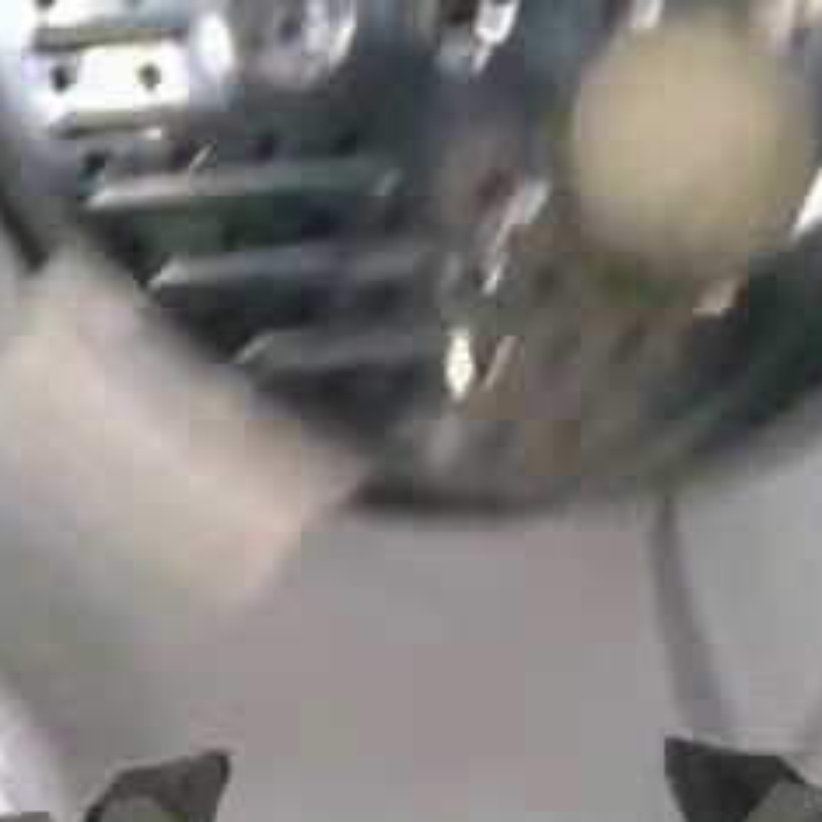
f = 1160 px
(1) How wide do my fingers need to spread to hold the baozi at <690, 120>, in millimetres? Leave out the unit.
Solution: 68
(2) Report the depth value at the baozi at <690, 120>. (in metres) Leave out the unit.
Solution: 0.314
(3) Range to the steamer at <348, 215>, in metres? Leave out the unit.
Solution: 0.324
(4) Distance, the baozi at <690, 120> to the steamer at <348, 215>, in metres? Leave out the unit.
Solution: 0.097
